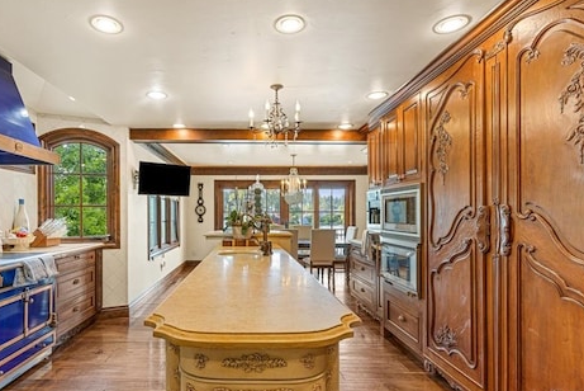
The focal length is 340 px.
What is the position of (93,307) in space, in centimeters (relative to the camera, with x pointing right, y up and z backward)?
(-238, -134, -373)

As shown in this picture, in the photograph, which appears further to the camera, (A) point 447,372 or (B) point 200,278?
(A) point 447,372

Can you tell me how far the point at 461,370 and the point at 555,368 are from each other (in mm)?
786

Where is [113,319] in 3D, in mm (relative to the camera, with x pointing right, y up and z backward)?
(-2233, -1539, -3913)

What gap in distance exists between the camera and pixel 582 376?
1616 mm

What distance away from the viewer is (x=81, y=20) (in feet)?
6.14

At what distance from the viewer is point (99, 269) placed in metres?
3.89

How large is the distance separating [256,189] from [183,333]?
2.52 m

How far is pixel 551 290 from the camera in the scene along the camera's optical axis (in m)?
1.78

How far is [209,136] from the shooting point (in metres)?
4.41

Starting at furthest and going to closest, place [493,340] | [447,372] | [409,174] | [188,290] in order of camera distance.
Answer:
[409,174] > [447,372] > [493,340] > [188,290]

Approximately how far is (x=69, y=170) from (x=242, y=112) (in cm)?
233

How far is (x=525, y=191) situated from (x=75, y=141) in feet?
14.7

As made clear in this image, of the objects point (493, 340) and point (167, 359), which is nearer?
point (167, 359)

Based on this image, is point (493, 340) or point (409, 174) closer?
point (493, 340)

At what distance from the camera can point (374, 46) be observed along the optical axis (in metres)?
2.45

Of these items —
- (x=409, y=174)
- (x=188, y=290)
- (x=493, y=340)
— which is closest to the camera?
(x=188, y=290)

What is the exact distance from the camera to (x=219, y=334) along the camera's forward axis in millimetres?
978

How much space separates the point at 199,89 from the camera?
303 centimetres

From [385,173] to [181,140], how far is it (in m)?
2.54

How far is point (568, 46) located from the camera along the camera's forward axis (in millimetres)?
1740

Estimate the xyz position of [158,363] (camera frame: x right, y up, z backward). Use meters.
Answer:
(-1.18, -1.48, -2.81)

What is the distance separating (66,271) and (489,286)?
3611 mm
